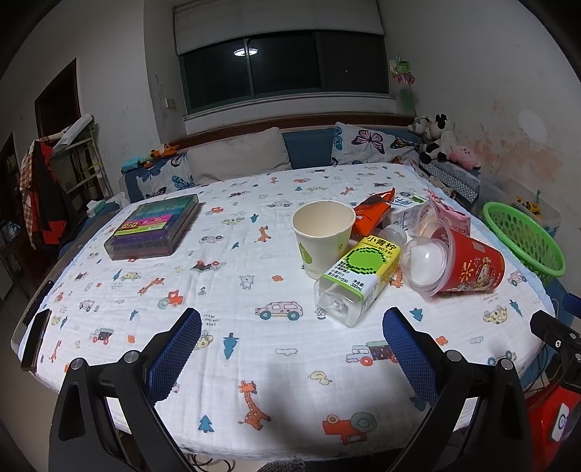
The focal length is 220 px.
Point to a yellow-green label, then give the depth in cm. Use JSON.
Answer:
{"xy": [358, 278], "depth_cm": 21.9}

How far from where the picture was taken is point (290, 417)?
0.15 metres

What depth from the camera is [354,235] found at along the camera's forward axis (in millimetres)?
289

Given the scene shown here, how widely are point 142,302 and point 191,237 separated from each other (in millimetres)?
182

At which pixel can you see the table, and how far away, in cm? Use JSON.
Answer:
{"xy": [254, 254], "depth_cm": 34.9}

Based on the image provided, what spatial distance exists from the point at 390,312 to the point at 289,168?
1.29 meters

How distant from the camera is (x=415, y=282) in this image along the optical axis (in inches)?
9.42

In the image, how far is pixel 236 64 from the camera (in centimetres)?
156.8

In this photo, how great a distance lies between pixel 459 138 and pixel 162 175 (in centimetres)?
196.8

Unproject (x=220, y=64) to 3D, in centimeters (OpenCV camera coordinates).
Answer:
(-67.6, -177.6, 155.1)

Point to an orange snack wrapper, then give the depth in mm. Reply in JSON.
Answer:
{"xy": [374, 214], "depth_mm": 287}

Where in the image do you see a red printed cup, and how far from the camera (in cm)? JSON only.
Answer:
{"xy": [468, 267], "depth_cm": 18.6}

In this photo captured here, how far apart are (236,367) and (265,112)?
206.8 cm

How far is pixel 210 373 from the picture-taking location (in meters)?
0.19

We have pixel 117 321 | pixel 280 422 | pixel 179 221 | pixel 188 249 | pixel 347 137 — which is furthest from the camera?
pixel 347 137

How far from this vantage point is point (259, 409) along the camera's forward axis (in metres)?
0.16

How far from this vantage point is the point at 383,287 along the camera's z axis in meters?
0.26

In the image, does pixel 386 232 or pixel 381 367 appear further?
pixel 386 232

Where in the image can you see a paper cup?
(321, 236)

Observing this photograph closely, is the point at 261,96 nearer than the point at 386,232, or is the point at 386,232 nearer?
the point at 386,232

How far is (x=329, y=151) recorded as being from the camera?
4.236ft

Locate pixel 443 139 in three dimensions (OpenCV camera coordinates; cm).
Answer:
(98.1, -68.4, 105.2)
